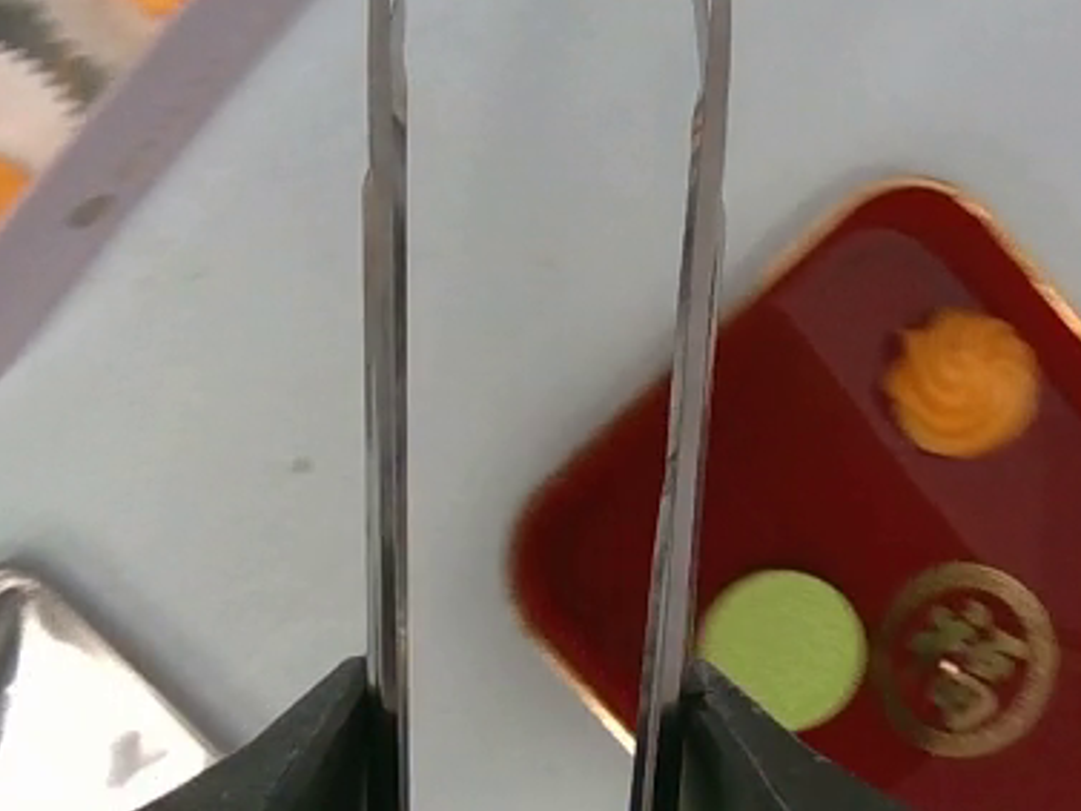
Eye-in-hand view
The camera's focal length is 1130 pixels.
[request] If the camera wanted to lean toward the gold emblem, which way would it lean, right or left?
[reply] right
[request] Is it true that the gold emblem is anywhere but the left half of the image?
[reply] yes
